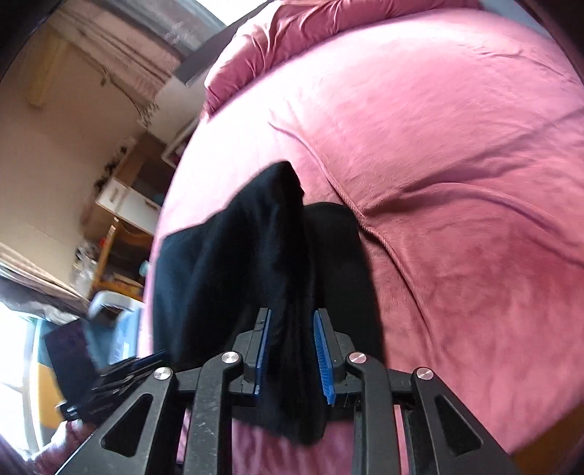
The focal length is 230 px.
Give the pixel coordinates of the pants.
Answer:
(226, 270)

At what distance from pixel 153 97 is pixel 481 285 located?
2127 millimetres

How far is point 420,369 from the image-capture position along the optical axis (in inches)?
2.56

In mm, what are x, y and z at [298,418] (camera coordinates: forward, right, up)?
(123, 6, -111)

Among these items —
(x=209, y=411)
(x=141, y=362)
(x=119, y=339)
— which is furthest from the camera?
(x=119, y=339)

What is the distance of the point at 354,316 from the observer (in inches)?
5.90

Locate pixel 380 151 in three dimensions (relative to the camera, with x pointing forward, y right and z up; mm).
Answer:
(213, 99, 113)

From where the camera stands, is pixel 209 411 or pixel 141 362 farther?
pixel 141 362

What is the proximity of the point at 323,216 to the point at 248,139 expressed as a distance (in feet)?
1.144

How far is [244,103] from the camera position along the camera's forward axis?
0.624m

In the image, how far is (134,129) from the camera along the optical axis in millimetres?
1475

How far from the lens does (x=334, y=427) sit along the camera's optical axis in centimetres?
13.4

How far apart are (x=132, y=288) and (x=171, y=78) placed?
61.91 inches

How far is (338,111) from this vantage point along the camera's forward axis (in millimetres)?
292

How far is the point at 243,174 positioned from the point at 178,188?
354 mm

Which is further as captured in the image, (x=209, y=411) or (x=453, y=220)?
(x=453, y=220)

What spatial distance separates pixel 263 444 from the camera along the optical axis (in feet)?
0.487

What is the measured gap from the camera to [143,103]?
130.2 centimetres
